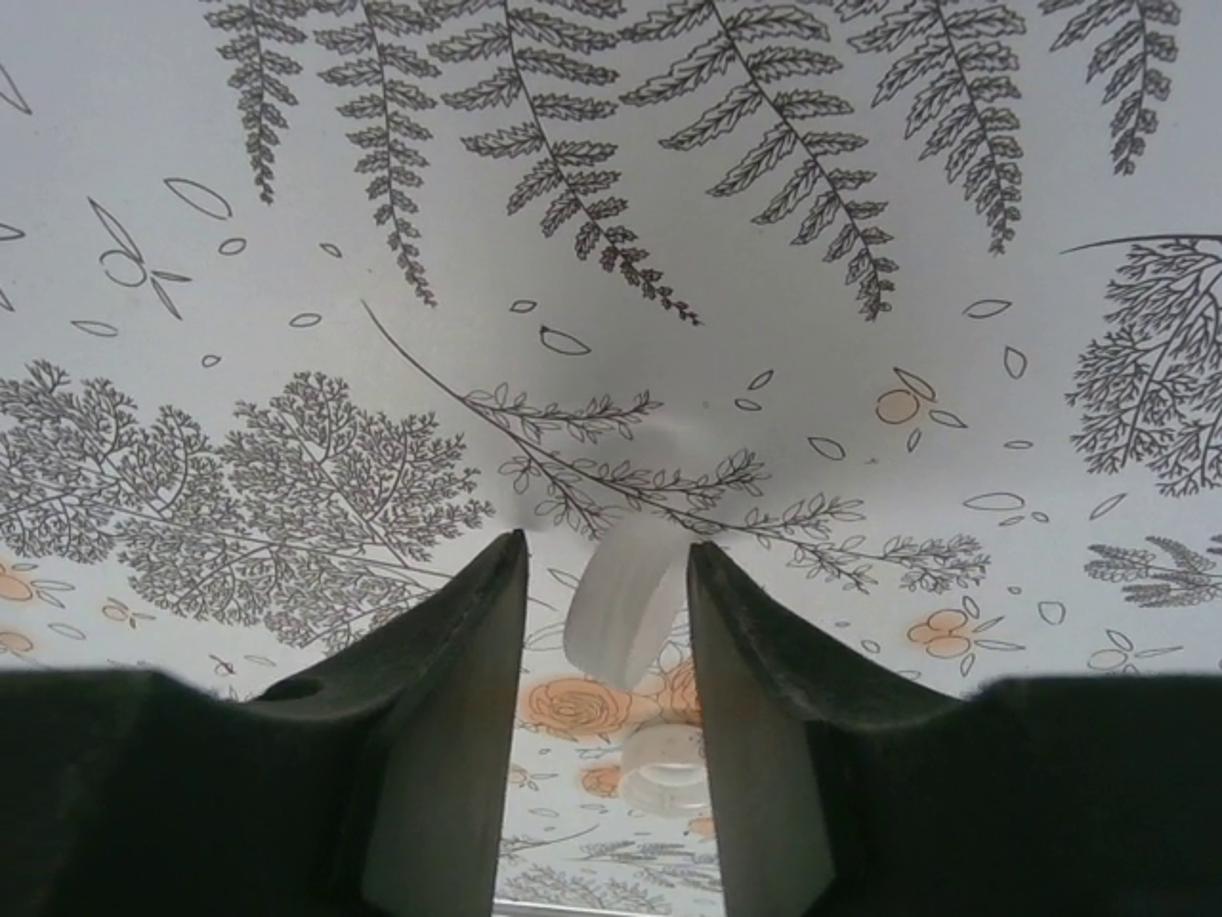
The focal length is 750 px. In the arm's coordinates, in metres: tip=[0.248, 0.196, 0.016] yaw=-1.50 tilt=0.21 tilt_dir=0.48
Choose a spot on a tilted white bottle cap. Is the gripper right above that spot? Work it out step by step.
Tilted white bottle cap: at (631, 593)
Spot straight below the gripper: (606, 552)
Error right in the picture ≈ 0.006 m
Error up in the picture ≈ -0.004 m
Picture right, in the arm's axes = (cos(yaw), sin(yaw)) = (cos(-1.50), sin(-1.50)) = (0.071, -0.997)
Picture up, in the arm's axes = (-sin(yaw), cos(yaw)) = (0.997, 0.071)
Move = error right · picture right + error up · picture up = 0.006 · (0.071, -0.997) + (-0.004) · (0.997, 0.071) = (-0.004, -0.006) m
New position = tip + move = (0.248, 0.196) + (-0.004, -0.006) = (0.244, 0.190) m
Length of the move = √((-0.004)² + (-0.006)²) = 0.007 m
Lined up (within 0.02 m)? 0.007 < 0.02, so yes
